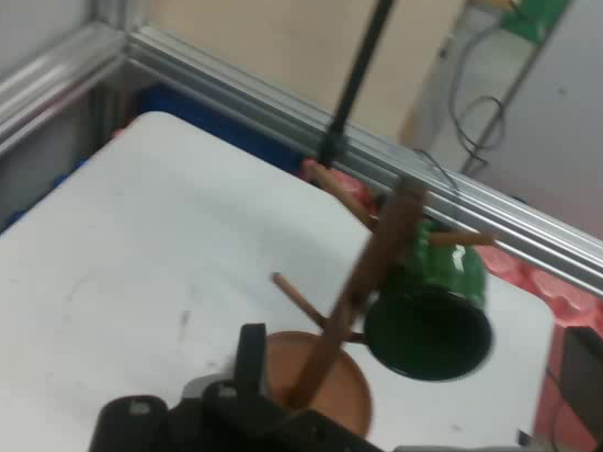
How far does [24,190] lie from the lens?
0.996 metres

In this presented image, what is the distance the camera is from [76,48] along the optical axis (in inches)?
37.48

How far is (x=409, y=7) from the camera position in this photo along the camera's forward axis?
93.2 cm

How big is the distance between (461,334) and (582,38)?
27.76 inches

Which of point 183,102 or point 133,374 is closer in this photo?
point 133,374

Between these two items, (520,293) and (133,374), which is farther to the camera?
(520,293)

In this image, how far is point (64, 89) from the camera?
0.903m

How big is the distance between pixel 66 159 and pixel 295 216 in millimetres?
455

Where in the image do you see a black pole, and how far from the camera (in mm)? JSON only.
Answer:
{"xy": [365, 58], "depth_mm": 792}

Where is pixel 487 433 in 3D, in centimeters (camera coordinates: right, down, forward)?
(19.2, 21.5, 69.2)

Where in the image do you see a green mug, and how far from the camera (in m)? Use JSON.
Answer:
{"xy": [431, 313], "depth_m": 0.473}

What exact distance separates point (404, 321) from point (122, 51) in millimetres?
730

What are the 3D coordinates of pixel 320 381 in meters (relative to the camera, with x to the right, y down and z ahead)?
(0.017, 0.141, 0.605)

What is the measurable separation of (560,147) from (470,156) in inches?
5.66

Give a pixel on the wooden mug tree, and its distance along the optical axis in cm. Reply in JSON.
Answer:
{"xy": [356, 290], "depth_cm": 50.1}

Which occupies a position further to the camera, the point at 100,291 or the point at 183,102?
the point at 183,102

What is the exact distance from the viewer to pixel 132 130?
2.889ft

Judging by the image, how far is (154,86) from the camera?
108.2cm

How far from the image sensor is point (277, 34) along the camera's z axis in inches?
39.98

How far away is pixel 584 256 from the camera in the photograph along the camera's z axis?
995 millimetres
